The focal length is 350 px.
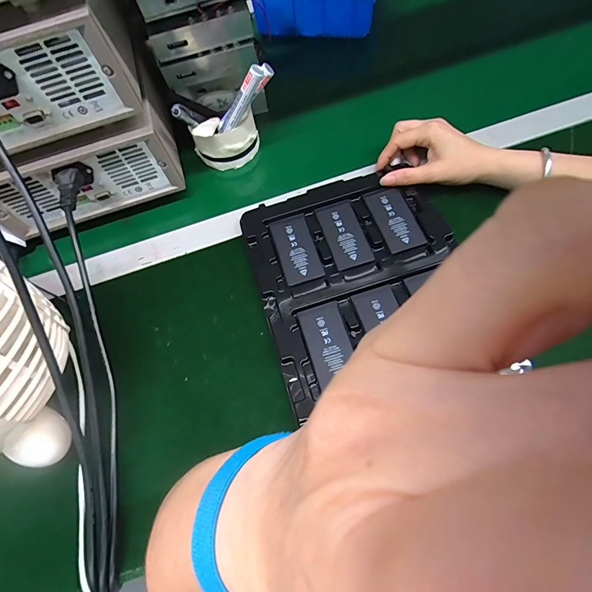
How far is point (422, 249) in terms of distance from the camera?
376 millimetres

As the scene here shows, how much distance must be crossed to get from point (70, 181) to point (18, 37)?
0.404 ft

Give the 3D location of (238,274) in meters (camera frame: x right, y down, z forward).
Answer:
(-0.066, -0.025, 0.395)

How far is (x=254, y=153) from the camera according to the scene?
47.0cm

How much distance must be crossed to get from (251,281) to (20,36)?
0.896ft

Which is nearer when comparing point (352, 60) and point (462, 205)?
point (462, 205)

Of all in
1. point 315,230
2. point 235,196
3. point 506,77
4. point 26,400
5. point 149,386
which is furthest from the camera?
point 506,77

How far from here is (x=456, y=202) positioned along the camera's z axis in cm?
40.3

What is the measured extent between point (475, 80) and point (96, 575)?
1.212 m

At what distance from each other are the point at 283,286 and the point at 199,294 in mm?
98

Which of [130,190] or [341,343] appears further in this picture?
[130,190]

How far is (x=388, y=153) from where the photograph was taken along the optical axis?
1.347 feet

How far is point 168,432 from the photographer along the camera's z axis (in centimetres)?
33.5

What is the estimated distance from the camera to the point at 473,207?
0.391 meters

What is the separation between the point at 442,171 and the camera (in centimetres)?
38.4

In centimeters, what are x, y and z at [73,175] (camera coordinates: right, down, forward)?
(-23.3, -12.6, 36.2)

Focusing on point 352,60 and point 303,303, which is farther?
point 352,60

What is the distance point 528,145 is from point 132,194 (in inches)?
21.03

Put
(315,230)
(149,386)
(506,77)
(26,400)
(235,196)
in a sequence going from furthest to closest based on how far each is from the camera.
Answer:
1. (506,77)
2. (235,196)
3. (315,230)
4. (149,386)
5. (26,400)

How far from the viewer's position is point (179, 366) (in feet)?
1.183

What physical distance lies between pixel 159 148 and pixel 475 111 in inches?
46.27

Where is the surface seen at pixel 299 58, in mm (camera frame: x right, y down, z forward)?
(6, -365, 530)

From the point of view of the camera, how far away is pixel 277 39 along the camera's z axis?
0.514 meters
